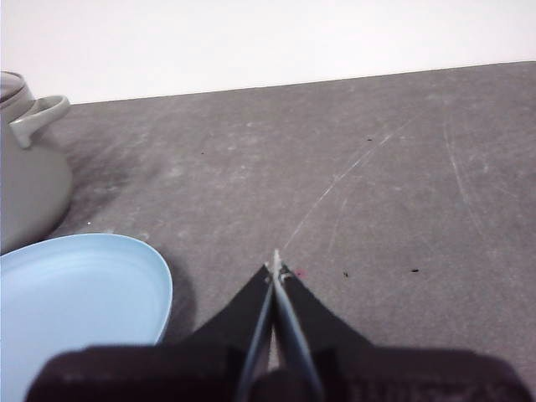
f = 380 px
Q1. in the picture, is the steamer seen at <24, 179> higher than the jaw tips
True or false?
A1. True.

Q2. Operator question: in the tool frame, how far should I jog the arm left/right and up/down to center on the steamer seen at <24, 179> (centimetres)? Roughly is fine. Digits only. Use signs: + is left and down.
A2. (22, 3)

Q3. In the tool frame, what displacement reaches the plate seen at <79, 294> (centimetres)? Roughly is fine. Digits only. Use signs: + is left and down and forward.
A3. (16, 11, 14)

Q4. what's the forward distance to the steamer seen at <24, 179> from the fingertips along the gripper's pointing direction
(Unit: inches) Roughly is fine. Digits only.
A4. 8

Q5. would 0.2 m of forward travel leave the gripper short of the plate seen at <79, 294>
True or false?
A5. False.

